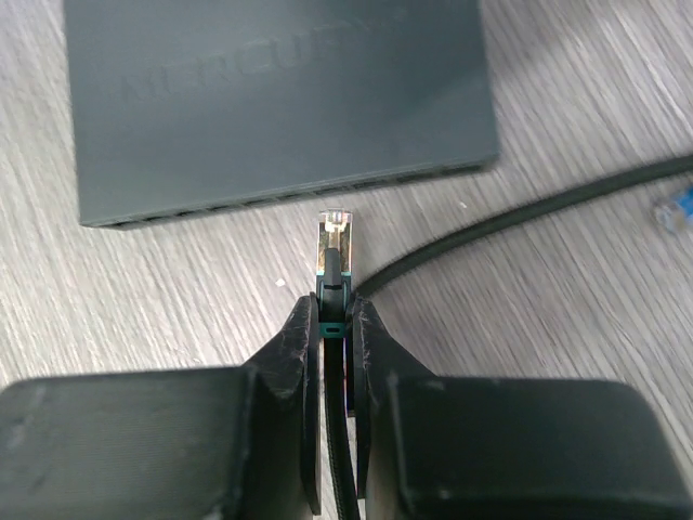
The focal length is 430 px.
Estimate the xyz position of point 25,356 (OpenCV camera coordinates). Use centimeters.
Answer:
(-15.1, 4.5, 19.6)

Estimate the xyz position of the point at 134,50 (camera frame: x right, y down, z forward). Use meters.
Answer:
(-0.082, -0.080, 0.161)

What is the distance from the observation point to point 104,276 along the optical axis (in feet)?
0.620

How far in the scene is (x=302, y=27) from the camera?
148 mm

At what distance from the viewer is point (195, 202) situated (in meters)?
0.154

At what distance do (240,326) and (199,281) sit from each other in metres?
0.027

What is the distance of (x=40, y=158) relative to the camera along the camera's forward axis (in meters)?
0.198

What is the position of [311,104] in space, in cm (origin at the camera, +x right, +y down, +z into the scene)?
(-1.3, -5.4, 14.7)

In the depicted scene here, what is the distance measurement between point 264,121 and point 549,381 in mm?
138

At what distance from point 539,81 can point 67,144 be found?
0.675 feet

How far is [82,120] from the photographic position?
6.48 inches

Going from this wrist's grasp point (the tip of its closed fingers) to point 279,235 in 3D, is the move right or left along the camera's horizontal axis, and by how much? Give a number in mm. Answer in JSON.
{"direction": "left", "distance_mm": 25}

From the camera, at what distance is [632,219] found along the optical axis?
0.488 ft

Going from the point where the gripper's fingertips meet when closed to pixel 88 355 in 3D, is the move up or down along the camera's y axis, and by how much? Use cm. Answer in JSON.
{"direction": "down", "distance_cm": 2.5}

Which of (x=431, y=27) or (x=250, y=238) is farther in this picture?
(x=250, y=238)

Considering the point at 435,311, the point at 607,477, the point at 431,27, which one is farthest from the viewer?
the point at 435,311

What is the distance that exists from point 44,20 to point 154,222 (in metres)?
0.115

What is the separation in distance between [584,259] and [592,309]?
0.059 ft

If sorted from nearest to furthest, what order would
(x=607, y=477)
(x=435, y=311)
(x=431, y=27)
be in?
(x=607, y=477)
(x=431, y=27)
(x=435, y=311)

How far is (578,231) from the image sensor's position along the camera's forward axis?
5.99 inches

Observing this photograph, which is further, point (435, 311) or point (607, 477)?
point (435, 311)

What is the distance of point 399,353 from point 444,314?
7.3cm

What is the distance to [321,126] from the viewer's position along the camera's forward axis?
0.480 ft

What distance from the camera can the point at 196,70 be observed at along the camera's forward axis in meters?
0.156

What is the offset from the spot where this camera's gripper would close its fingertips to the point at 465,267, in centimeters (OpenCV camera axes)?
(4.7, -1.5, 1.0)

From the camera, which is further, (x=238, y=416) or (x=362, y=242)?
(x=362, y=242)

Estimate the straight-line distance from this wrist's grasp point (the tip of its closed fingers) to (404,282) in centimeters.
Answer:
3.0
